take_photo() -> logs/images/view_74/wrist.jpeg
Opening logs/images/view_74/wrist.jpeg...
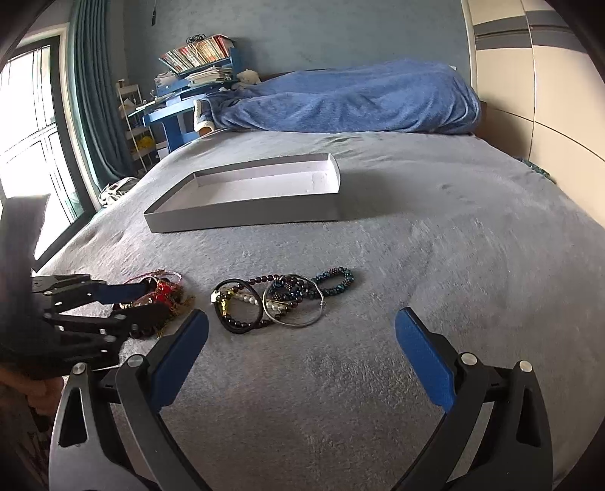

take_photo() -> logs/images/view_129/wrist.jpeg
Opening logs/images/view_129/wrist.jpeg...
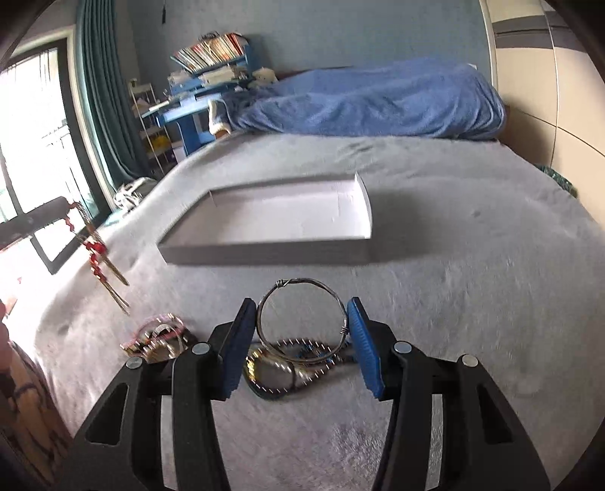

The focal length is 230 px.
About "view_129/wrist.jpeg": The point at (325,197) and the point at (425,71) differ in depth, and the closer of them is the point at (325,197).
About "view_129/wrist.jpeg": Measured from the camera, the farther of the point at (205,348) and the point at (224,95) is the point at (224,95).
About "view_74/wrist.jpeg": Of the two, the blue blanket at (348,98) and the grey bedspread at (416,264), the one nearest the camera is the grey bedspread.
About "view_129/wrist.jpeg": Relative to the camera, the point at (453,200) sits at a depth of 34.5 centimeters.
